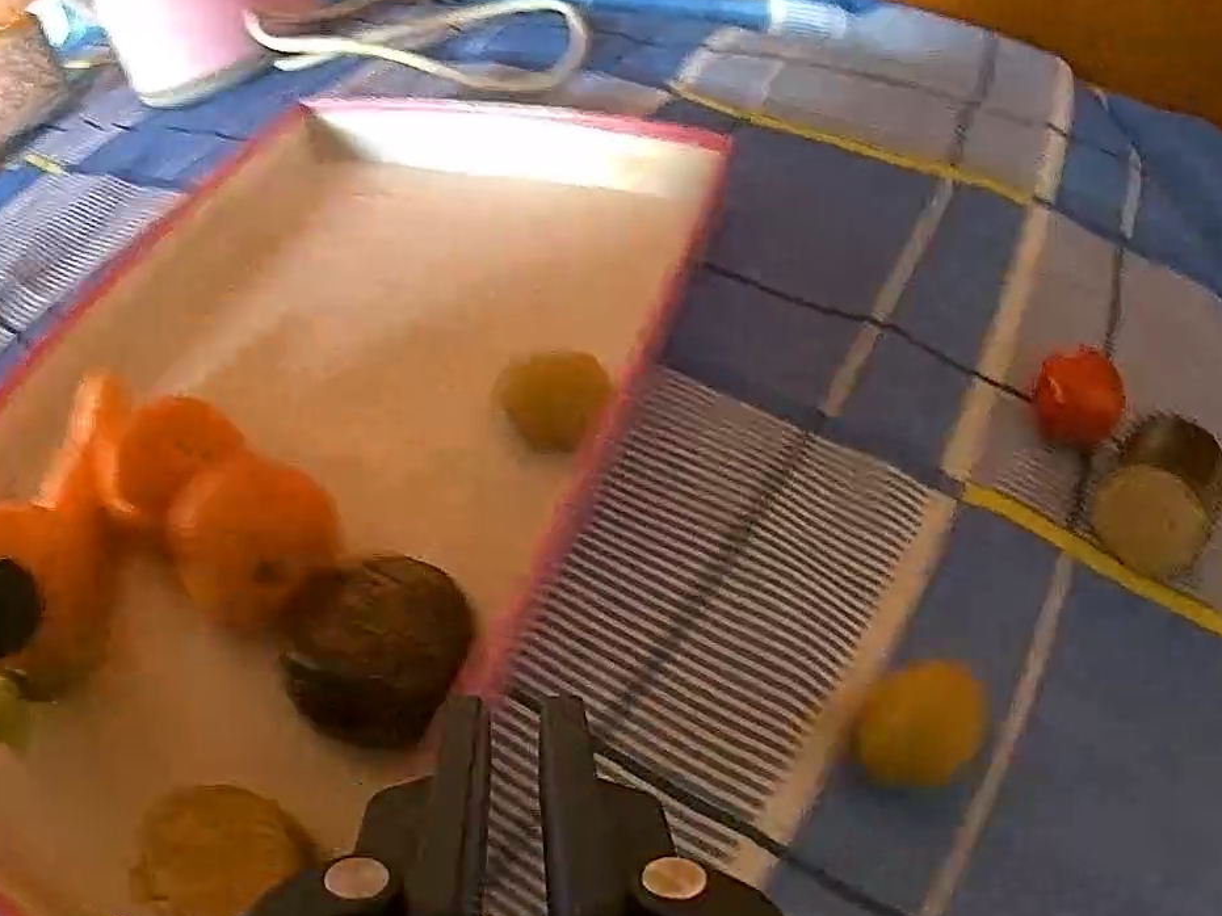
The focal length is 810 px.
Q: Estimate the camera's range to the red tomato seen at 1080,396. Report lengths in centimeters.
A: It's 18.1 centimeters away.
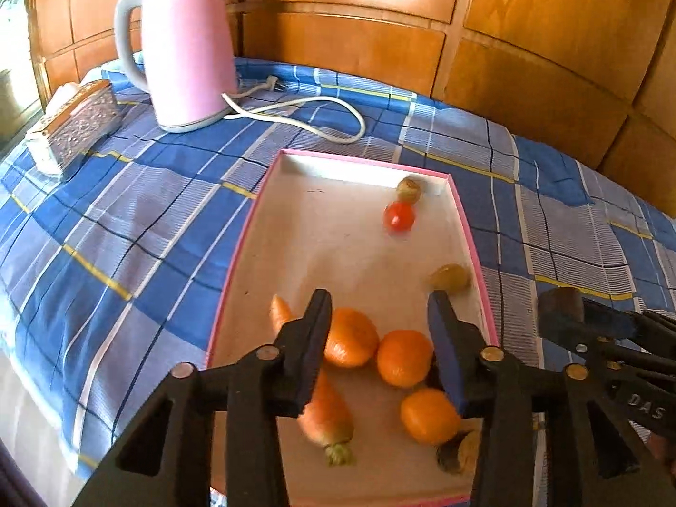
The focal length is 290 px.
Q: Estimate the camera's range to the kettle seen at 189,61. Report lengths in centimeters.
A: It's 28.4 centimeters away.
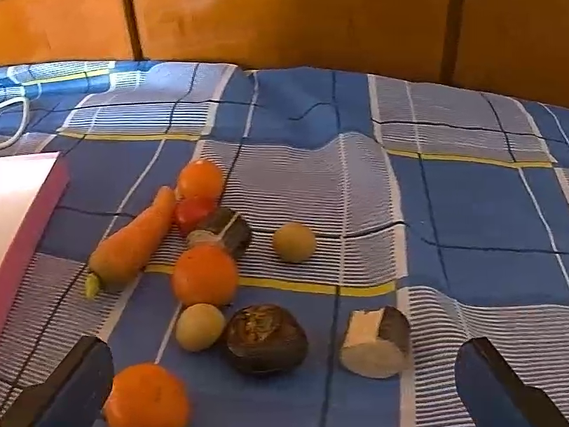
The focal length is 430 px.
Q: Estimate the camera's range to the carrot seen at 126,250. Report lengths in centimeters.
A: It's 25.8 centimeters away.
